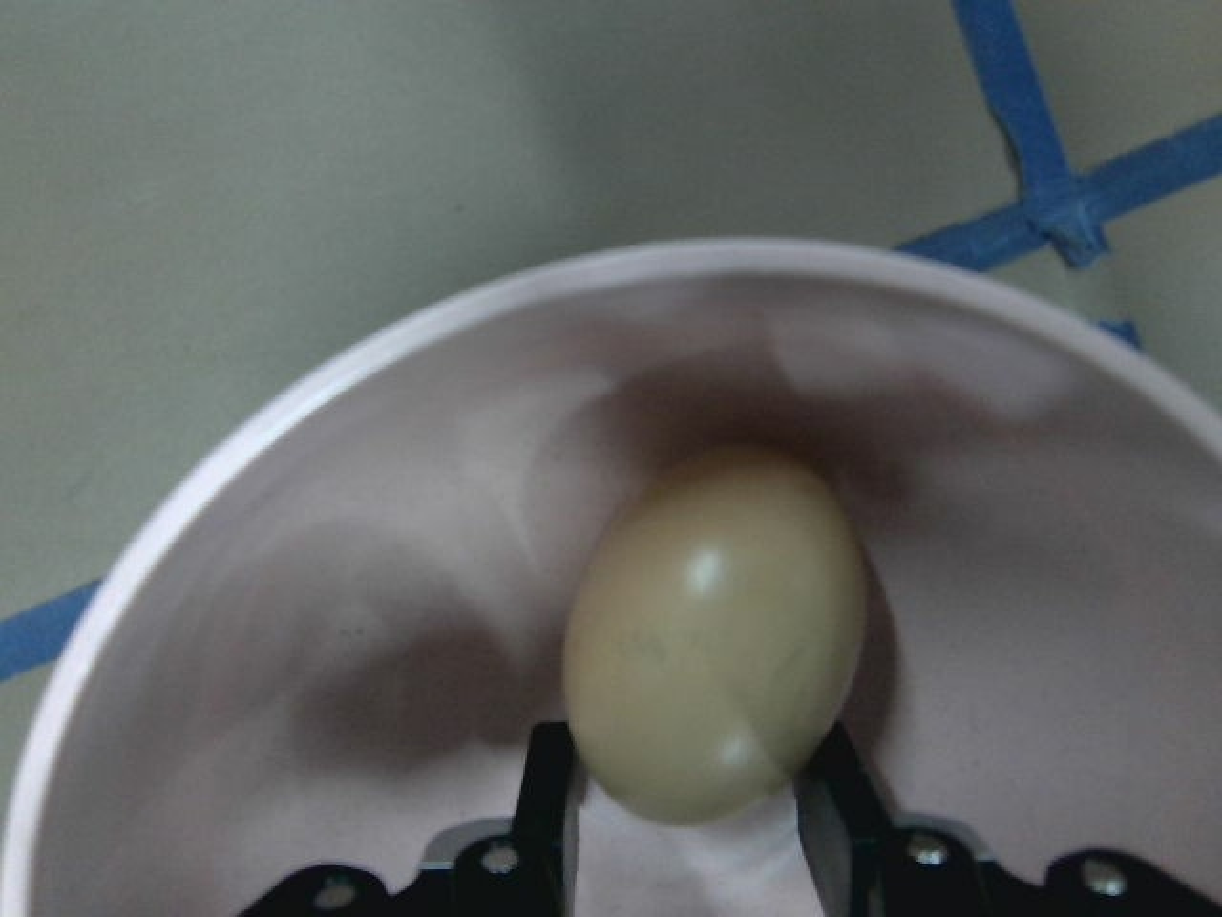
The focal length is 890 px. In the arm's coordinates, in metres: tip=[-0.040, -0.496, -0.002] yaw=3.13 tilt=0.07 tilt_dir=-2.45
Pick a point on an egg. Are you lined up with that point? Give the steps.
Egg: at (715, 631)
Going straight down, the gripper lands at: (684, 779)
Gap right in the image ≈ 0.003 m
Gap up in the image ≈ 0.033 m
Image right, in the arm's axes = (cos(yaw), sin(yaw)) = (cos(3.13), sin(3.13)) = (-1.000, 0.012)
Image up, in the arm's axes = (-sin(yaw), cos(yaw)) = (-0.012, -1.000)
Move = gap right × image right + gap up × image up = 0.003 × (-1.000, 0.012) + 0.033 × (-0.012, -1.000) = (-0.003, -0.033) m
Goal = tip + move = (-0.040, -0.496) + (-0.003, -0.033) = (-0.043, -0.529) m
Distance to move = √((-0.003)² + (-0.033)²) = 0.033 m
Lined up (within 0.02 m)? 0.033 ≥ 0.02, so no
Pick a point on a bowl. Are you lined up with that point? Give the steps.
Bowl: at (323, 553)
Going straight down, the gripper lands at: (684, 779)
Gap right in the image ≈ -0.057 m
Gap up in the image ≈ 0.046 m
Image right, in the arm's axes = (cos(yaw), sin(yaw)) = (cos(3.13), sin(3.13)) = (-1.000, 0.012)
Image up, in the arm's axes = (-sin(yaw), cos(yaw)) = (-0.012, -1.000)
Move = gap right × image right + gap up × image up = -0.057 × (-1.000, 0.012) + 0.046 × (-0.012, -1.000) = (0.056, -0.047) m
Goal = tip + move = (-0.040, -0.496) + (0.056, -0.047) = (0.016, -0.543) m
Distance to move = √(0.056² + (-0.047)²) = 0.073 m
Lined up (within 0.02 m)? 0.073 ≥ 0.02, so no
